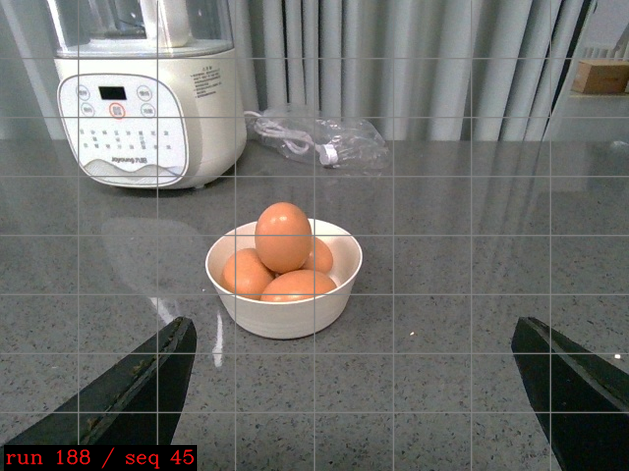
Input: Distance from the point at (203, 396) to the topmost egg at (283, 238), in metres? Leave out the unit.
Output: 0.116
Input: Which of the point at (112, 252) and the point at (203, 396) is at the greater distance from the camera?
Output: point at (112, 252)
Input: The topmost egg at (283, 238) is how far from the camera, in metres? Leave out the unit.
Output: 0.277
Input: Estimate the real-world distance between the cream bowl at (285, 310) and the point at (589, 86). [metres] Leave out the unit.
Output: 0.858
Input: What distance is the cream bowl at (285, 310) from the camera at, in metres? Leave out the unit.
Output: 0.256
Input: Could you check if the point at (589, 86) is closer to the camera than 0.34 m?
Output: No
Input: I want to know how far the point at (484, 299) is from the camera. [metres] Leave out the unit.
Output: 0.326
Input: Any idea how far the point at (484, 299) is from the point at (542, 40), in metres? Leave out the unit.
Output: 0.531
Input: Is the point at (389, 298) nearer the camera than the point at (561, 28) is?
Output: Yes
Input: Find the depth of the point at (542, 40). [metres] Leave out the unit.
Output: 0.627
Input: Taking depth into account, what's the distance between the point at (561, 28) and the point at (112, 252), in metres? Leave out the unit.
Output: 0.732
